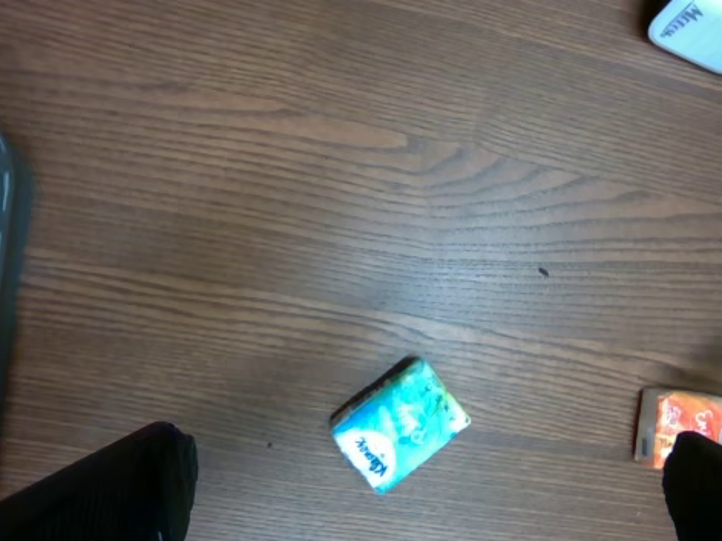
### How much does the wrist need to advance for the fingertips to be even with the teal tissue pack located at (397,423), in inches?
6.6

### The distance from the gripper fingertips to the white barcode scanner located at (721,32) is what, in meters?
0.383

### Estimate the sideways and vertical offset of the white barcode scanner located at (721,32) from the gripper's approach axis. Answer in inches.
right by 8.1, then up by 2.9

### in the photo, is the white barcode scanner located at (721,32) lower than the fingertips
no

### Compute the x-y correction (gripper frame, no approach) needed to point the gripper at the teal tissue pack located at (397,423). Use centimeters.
left by 1.7, then down by 14.6

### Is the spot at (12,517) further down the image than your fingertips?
yes

